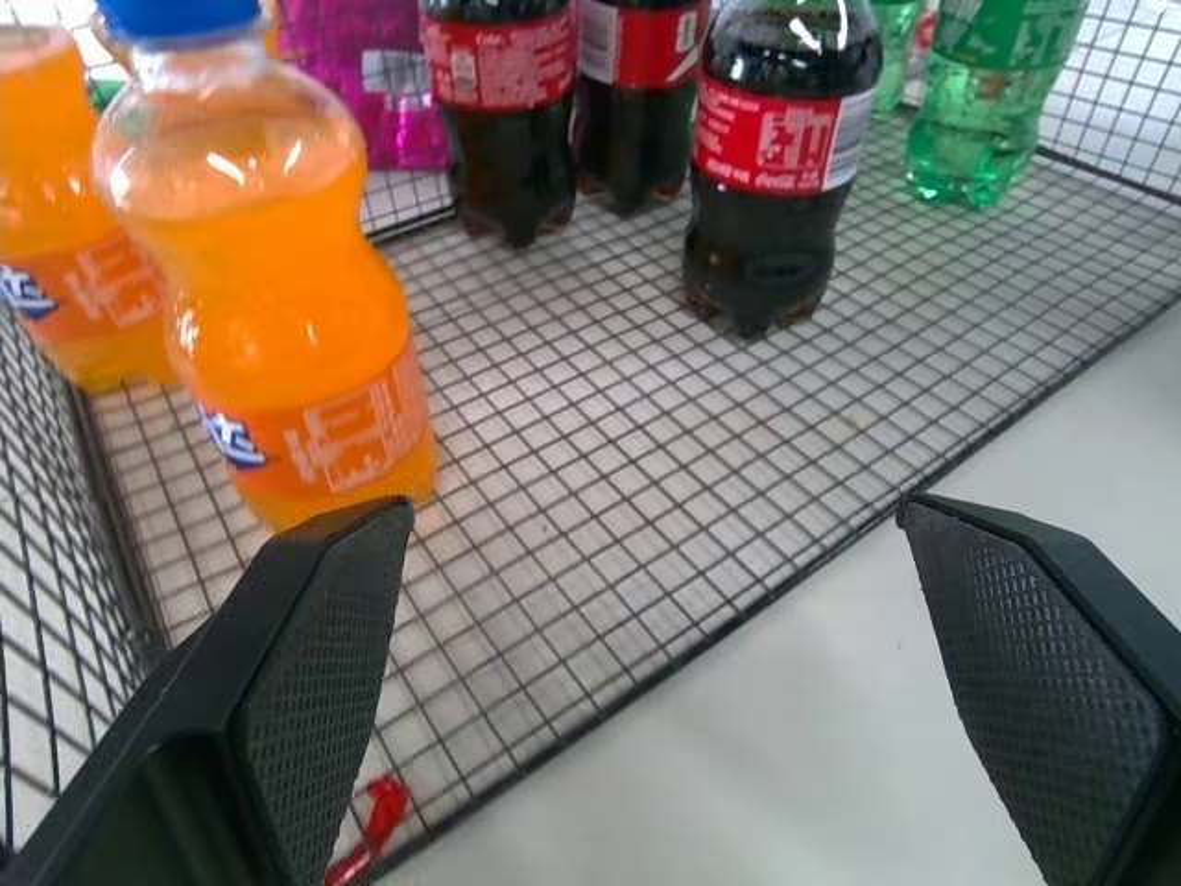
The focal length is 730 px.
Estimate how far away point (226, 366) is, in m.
0.18
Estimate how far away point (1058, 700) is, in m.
0.07
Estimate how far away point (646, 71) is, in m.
0.31
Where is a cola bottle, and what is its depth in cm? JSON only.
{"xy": [499, 56], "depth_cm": 28.1}
